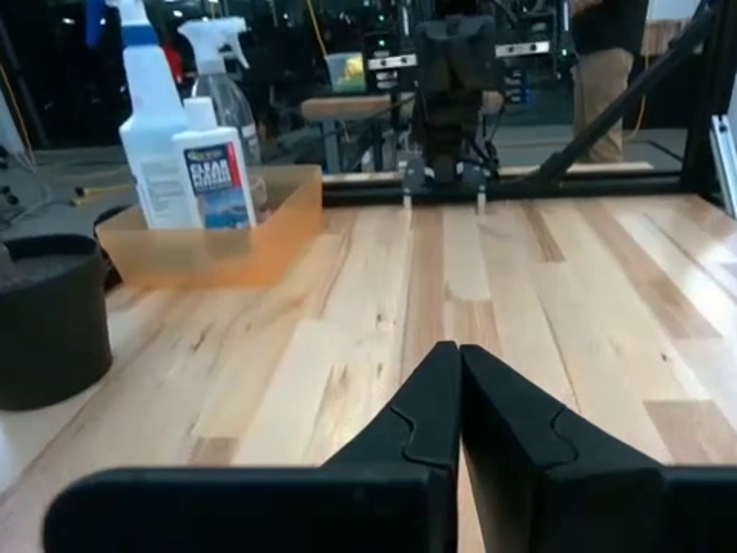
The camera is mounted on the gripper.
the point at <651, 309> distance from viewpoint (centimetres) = 41.6
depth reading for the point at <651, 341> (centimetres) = 37.4
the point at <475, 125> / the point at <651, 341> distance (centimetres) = 40.3
